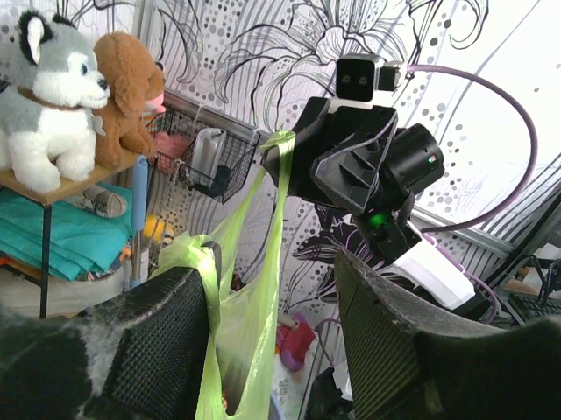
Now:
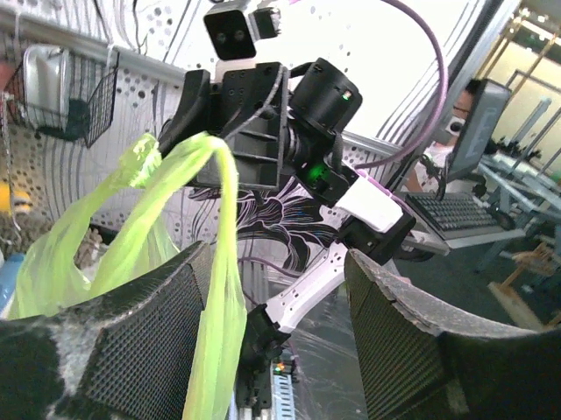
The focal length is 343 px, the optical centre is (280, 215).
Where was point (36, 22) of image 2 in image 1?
[210, 110]
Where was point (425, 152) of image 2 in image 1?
[535, 253]
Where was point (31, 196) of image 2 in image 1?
[174, 231]
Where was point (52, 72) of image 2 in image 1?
[212, 147]
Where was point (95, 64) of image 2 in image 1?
[242, 142]
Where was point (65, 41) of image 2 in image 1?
[225, 125]
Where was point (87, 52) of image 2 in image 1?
[238, 133]
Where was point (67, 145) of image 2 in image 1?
[208, 198]
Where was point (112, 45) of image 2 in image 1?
[257, 129]
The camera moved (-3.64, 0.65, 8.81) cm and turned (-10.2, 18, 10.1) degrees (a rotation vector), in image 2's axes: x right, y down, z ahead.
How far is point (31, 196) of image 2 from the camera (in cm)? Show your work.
In image 1: (174, 231)
Lens distortion: small
Corrected for the turn = (174, 231) rotated by (10.2, -18, -10.1) degrees = (38, 199)
Shift in x = 38 - 31 = 7 px, too small to triangulate
Depth by eye: about 85.1 cm
